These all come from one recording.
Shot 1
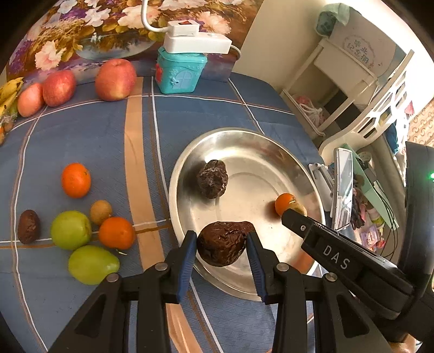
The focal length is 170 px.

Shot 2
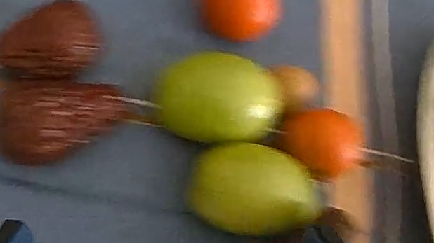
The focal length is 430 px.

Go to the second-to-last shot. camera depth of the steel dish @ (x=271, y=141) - 25.1 cm.
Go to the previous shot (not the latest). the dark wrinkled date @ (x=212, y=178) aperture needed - 3.6 cm.
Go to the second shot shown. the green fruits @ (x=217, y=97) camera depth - 16.7 cm.
